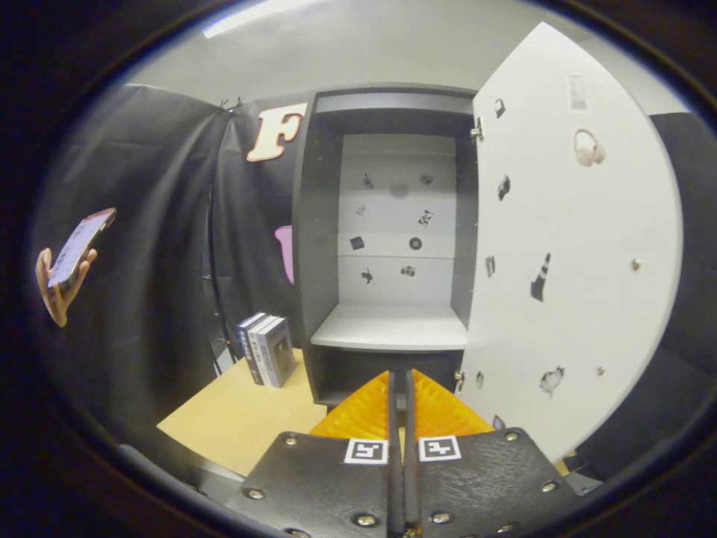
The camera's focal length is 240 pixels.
1 meter: is the cabinet at (386, 224) farther than that from the camera? Write 1 for yes and 0 for no. Answer: 0
Please give distance of the books at (264, 349) from the tan table at (237, 426). In m, please. A rough figure will do. Just the number. Answer: 0.30
Please compute the straight-line distance between the surface at (315, 204) and the cabinet at (386, 224). In m, please. A rough figure will do. Just the number. Answer: 0.25
Which is farther from the spot the photo was taken from, the surface at (385, 323) or the surface at (388, 304)? Answer: surface at (388, 304)
Estimate the distance from the camera to the surface at (430, 444). In m, please. A rough figure will do. Just the number. Answer: 0.06
depth from camera for the tan table at (237, 426)
In m, please. A rough figure will do. Just the number. Answer: 0.49
